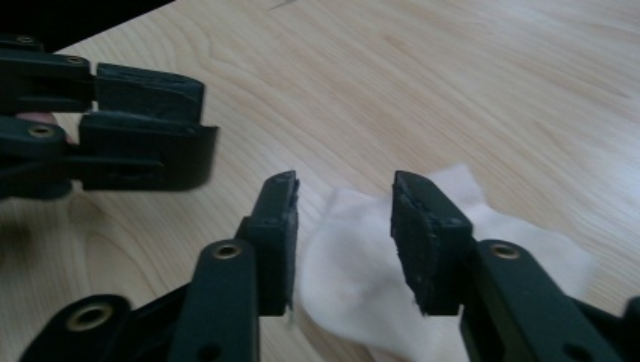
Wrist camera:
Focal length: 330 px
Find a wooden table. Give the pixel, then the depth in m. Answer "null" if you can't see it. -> (453,91), 0.20 meters
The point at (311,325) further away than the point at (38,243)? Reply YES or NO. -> NO
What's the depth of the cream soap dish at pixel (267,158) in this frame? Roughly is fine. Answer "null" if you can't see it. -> null
